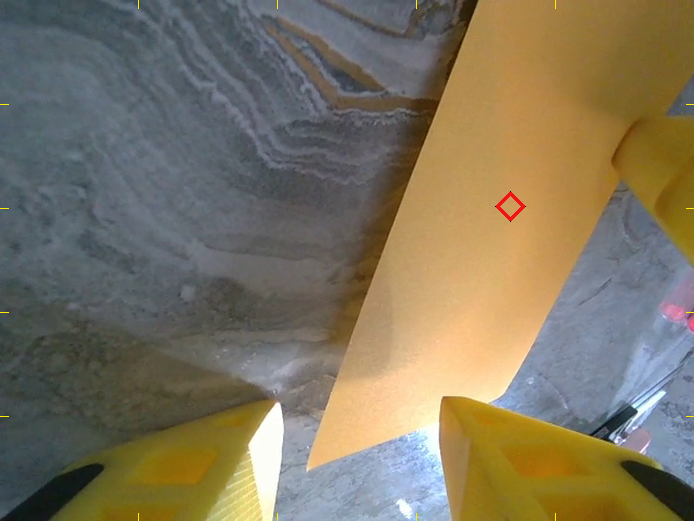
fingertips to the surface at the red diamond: right 0.037 m, up 0.039 m, forward 0.032 m
